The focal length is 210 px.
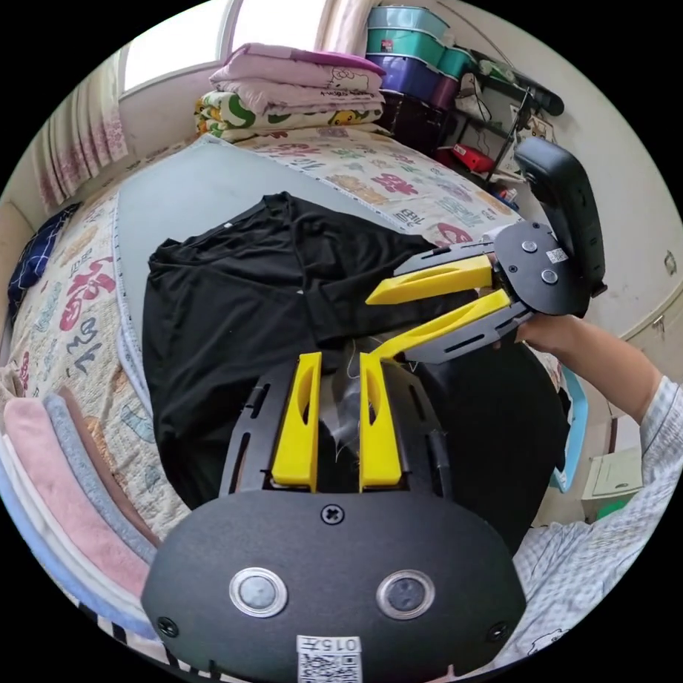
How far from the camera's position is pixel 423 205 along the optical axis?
0.556 m

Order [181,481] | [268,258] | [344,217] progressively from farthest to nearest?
[344,217], [268,258], [181,481]

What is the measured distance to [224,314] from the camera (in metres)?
0.270

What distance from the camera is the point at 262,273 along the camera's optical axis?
12.08 inches

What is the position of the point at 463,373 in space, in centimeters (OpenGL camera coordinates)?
(19.3, -4.8, -29.3)

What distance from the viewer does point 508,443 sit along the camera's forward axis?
25.1 cm

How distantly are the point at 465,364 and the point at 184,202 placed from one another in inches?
29.90

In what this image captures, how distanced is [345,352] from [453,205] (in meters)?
0.745

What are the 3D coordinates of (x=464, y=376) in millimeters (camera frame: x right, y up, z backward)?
(194, -53, -291)

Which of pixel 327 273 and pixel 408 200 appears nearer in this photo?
pixel 327 273

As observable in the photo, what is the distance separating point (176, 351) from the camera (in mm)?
235

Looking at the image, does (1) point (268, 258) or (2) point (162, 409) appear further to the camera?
(1) point (268, 258)

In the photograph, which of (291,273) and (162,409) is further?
(291,273)

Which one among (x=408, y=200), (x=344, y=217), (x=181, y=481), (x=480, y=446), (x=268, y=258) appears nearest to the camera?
(x=181, y=481)

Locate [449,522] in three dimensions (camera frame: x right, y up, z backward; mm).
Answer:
(31, -50, -39)

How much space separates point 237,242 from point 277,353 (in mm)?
236

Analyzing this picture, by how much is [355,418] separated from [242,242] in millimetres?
351

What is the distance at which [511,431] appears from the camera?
0.261m

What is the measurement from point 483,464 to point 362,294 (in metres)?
0.317

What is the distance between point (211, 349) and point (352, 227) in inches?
13.64

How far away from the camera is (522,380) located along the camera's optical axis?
0.311 m

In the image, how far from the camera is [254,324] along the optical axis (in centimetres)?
27.2

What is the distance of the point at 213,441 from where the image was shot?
0.656 ft
